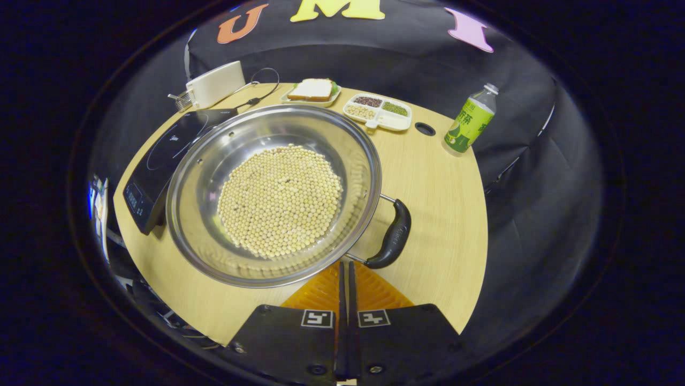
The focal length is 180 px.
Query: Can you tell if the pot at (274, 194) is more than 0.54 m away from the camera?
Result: No.
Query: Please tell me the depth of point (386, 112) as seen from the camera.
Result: Point (386, 112) sits about 36.5 cm away.
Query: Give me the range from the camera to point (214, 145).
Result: Estimated at 20.0 cm.
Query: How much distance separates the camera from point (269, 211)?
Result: Somewhere near 20.5 cm.
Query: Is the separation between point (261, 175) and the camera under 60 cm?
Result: Yes.
